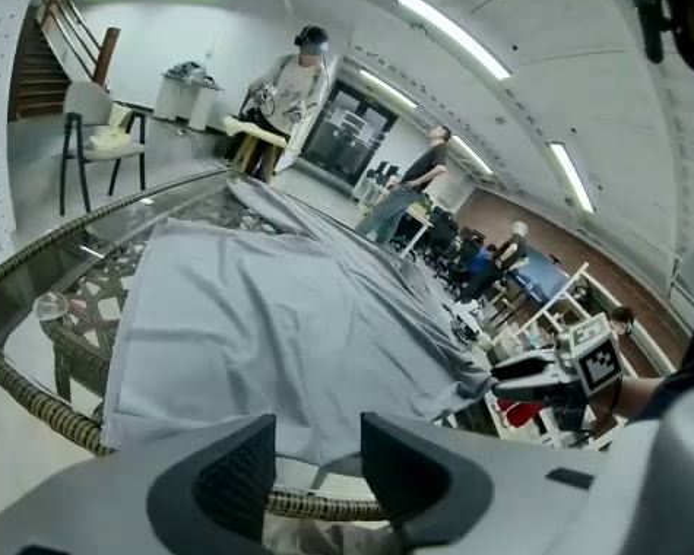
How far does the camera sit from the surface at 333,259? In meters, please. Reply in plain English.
The distance between the lens and the surface at 333,259 is 0.391 meters.
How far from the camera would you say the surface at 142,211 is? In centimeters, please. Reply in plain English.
From the lens, the surface at 142,211 is about 21.9 centimeters away.
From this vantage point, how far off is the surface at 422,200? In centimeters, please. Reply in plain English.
From where the picture was taken, the surface at 422,200 is about 334.3 centimeters away.
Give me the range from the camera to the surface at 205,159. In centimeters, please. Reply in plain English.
The surface at 205,159 has a depth from the camera of 240.3 centimeters.
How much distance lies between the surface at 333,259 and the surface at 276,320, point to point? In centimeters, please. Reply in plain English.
Straight-line distance, the surface at 333,259 to the surface at 276,320: 20.6 centimeters.
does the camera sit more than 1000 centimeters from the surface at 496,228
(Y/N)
N
